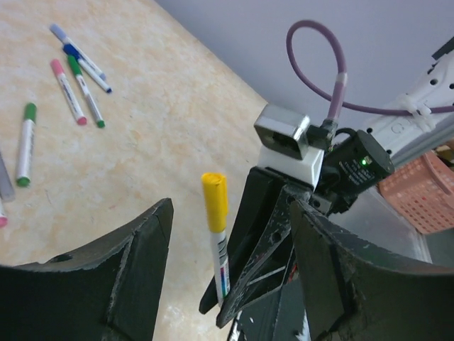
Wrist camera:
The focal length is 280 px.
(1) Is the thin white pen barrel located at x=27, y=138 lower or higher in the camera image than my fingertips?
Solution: higher
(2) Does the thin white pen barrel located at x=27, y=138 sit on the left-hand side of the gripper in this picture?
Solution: yes
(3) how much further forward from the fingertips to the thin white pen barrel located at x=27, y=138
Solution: 6.4 in
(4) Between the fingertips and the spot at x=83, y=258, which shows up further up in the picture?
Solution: the fingertips
